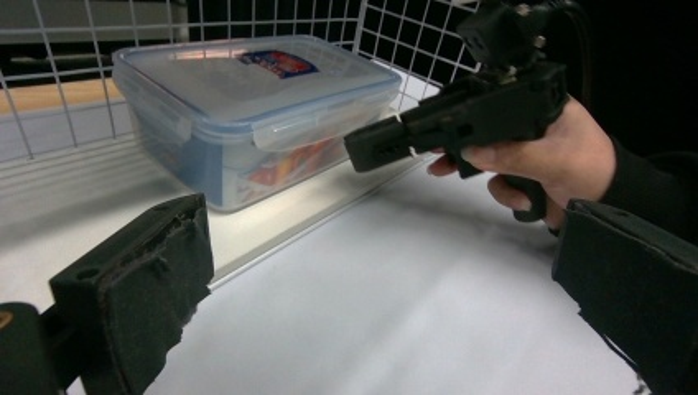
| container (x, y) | 255,106 |
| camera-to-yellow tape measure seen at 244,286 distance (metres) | not in this picture |
